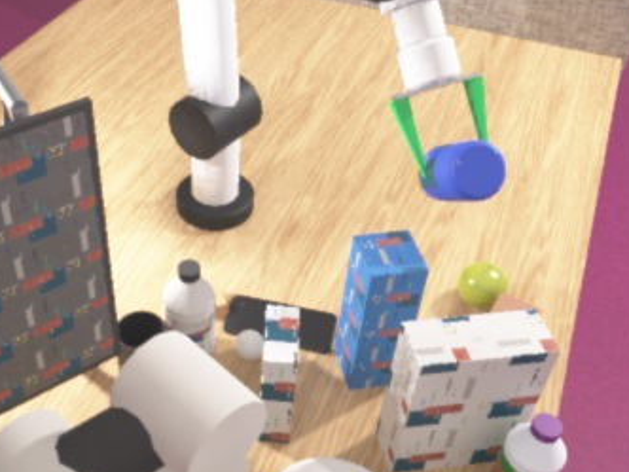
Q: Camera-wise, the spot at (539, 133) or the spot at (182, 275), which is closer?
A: the spot at (182, 275)
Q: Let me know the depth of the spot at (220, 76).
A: 109.1 centimetres
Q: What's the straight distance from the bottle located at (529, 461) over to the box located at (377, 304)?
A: 22.9 centimetres
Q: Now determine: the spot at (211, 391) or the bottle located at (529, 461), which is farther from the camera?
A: the bottle located at (529, 461)
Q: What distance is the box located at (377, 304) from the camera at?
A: 93.7 centimetres
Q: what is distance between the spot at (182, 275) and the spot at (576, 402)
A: 119.7 centimetres
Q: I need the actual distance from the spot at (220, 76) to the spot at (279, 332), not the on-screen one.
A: 39.9 centimetres
